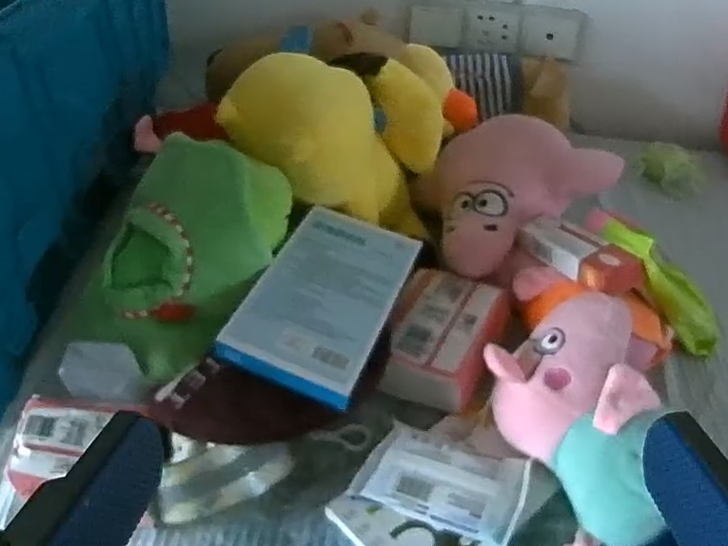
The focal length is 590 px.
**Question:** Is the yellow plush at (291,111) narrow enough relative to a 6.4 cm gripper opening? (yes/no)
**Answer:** No

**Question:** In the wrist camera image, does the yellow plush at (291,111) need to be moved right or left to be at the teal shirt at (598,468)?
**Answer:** Right

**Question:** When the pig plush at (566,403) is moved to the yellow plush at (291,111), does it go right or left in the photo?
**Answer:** Left

